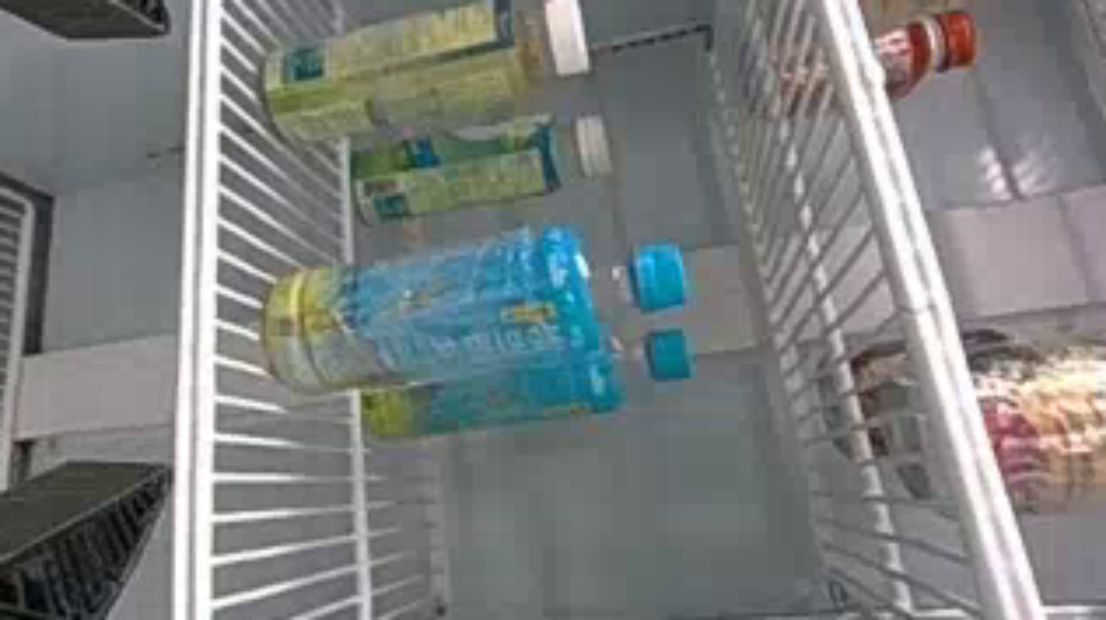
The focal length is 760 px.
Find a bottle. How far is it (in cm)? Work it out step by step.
Pixel: (432, 71)
Edge pixels: (266, 111), (583, 39)
Size in pixels = sqrt((583 - 266)^2 + (111 - 39)^2) = 325 px
True size: about 17.7 cm
Depth = focal length * true size / size in pixels = 760 * 17.7 / 325 = 41.4 cm
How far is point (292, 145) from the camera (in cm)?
48.4
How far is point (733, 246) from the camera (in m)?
0.621
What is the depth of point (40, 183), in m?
0.839
